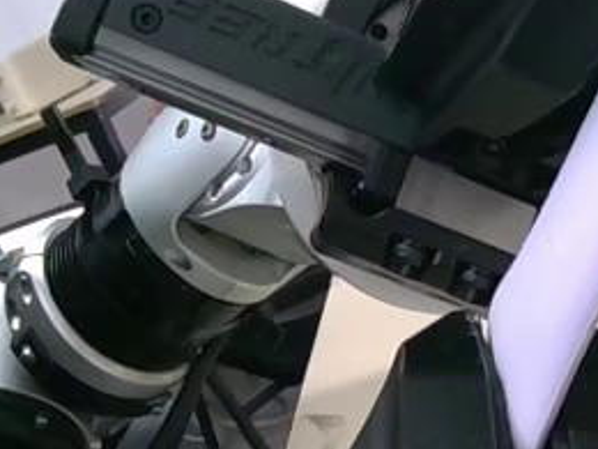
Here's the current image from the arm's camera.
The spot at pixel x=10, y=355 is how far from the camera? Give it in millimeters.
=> Roughly 303 mm.
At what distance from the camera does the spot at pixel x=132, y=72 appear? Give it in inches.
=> Roughly 4.9 in.
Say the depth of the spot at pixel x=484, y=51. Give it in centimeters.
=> Roughly 8.4 cm.
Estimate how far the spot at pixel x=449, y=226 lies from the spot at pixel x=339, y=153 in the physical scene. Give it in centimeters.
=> Roughly 1.8 cm.
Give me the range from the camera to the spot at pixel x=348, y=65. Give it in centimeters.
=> Roughly 12.1 cm.
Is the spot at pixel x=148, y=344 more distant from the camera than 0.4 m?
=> No.
